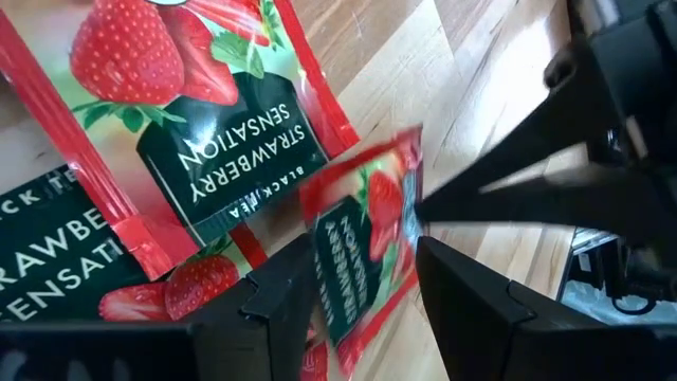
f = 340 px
To drag the strawberry tea sachet seen at [175, 93] away from the small strawberry sachet seen at [361, 195], should I pull it rightward in the picture? Answer in JSON.
Answer: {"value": "no"}
If this photo were mirrored horizontally, which would appear on the left, the small strawberry sachet seen at [361, 195] or the strawberry tea sachet seen at [175, 93]? Answer in JSON.
Answer: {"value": "the small strawberry sachet"}
If the true camera distance of the strawberry tea sachet seen at [175, 93] were mistakenly recorded as the distance of the small strawberry sachet seen at [361, 195], would the recorded value for the small strawberry sachet seen at [361, 195] be too low or too high? Answer in JSON.
Answer: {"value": "too low"}
